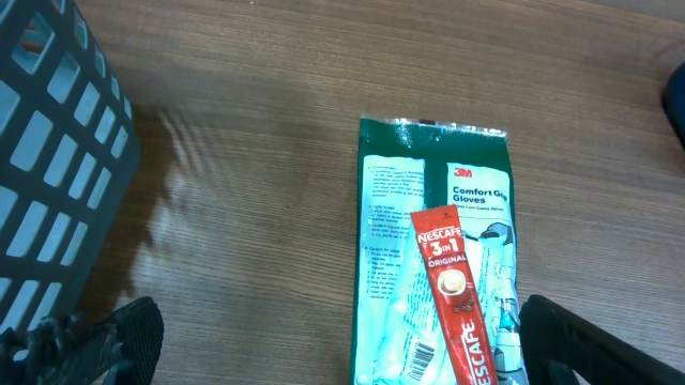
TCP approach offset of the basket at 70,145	10.2 cm
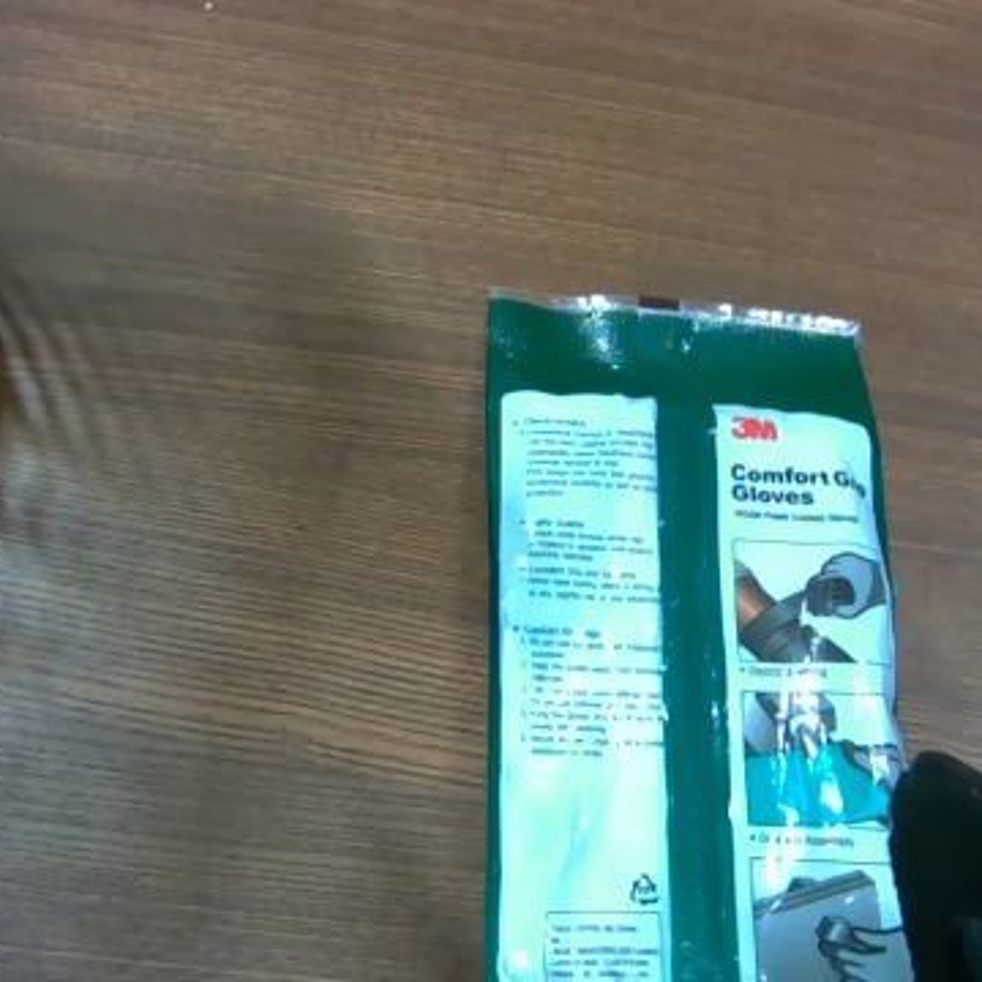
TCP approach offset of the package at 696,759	12.7 cm
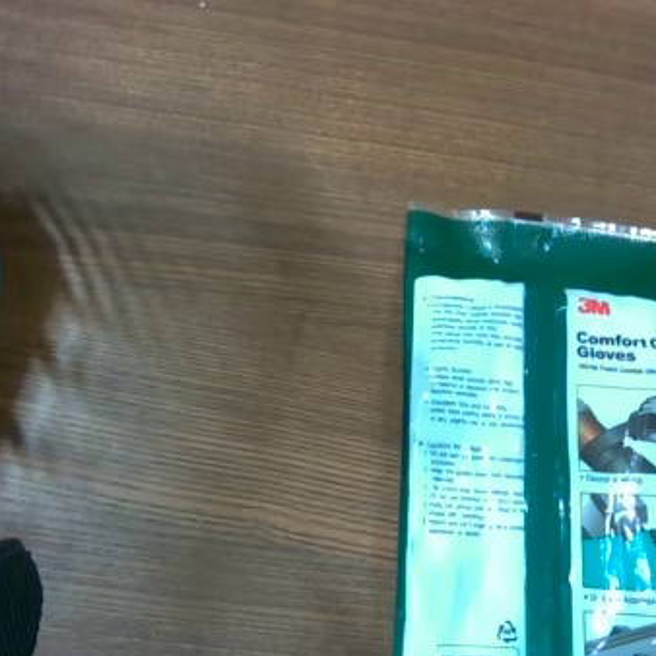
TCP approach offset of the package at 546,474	14.6 cm
